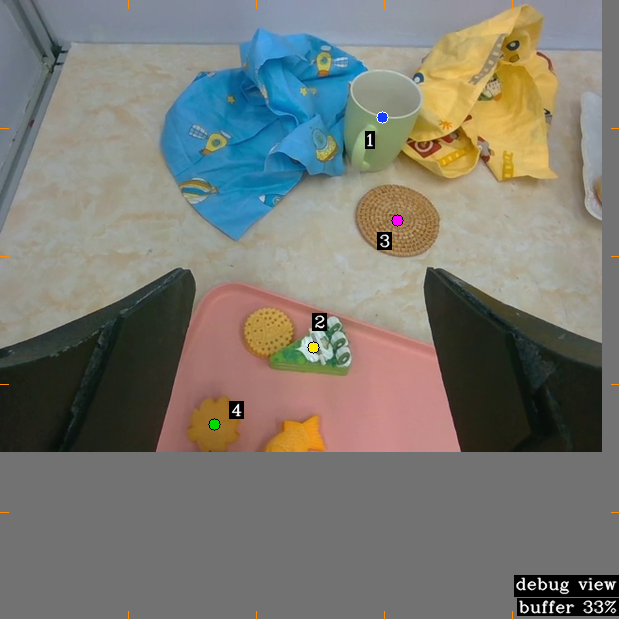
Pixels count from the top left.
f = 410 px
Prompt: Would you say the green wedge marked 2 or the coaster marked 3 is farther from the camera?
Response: the coaster

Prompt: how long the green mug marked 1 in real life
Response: 11.9 cm

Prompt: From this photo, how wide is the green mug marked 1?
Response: 7.5 cm

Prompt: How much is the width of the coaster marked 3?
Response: 10.0 cm

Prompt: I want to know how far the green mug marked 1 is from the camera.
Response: 42.7 cm

